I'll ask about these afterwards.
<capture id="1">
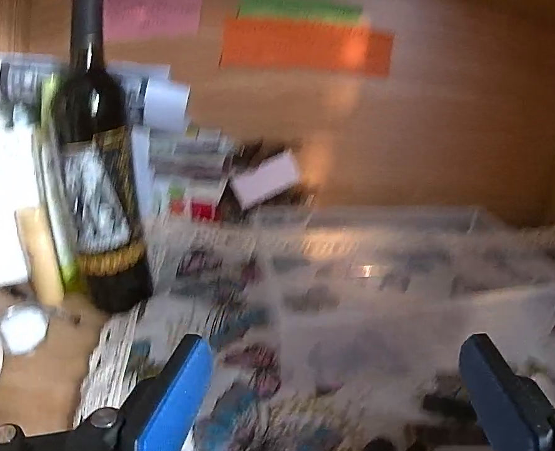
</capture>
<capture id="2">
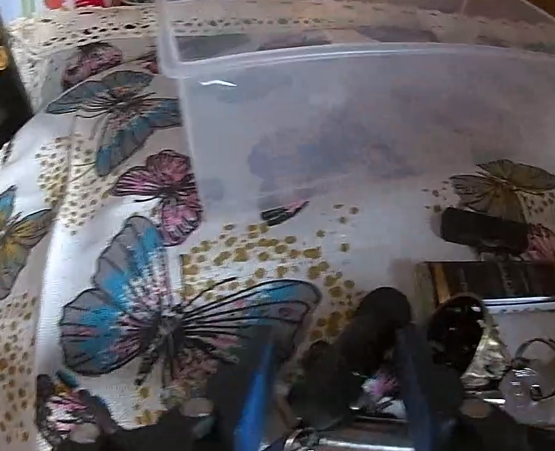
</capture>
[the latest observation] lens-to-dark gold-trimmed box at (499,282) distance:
13 centimetres
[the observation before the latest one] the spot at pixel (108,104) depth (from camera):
27 centimetres
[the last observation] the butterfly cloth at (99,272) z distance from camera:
14 centimetres
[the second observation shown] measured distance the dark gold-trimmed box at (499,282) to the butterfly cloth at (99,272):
16 centimetres
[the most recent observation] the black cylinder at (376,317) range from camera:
12 centimetres
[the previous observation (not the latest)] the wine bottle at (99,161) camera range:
27 centimetres
